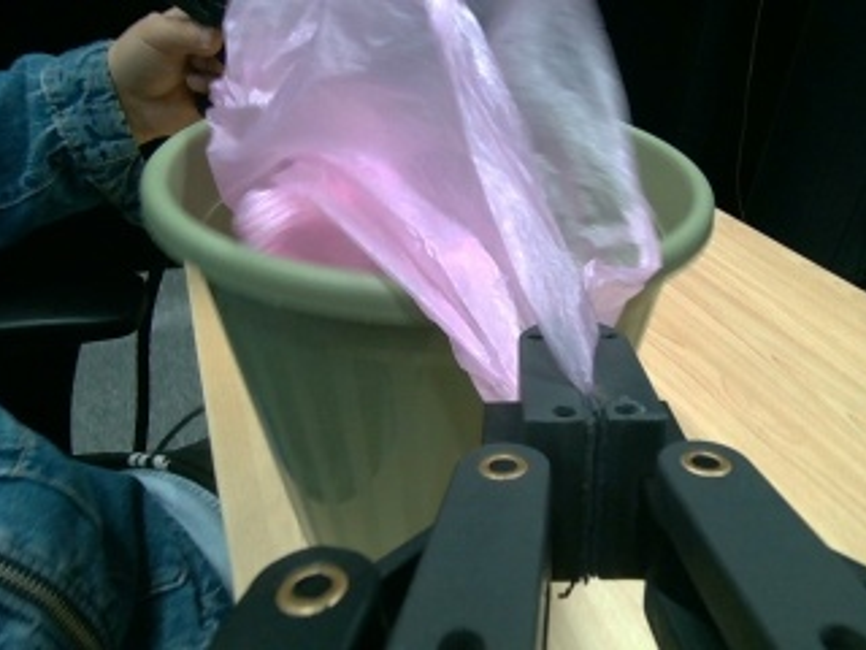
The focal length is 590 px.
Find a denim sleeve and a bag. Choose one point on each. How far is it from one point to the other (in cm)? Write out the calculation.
Denim sleeve: pixel (44, 155), depth ≈ 40.5 cm
Bag: pixel (420, 155), depth ≈ 14.6 cm
Gap across the image ≈ 31.4 cm
Depth gap = 40.5 - 14.6 = 25.9 cm
Distance = √(gap across the image² + depth gap²) = √(31.4² + 25.9²) = 40.7 cm
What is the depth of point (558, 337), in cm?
10.3
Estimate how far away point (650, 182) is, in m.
0.28
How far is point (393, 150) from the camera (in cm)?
15.2
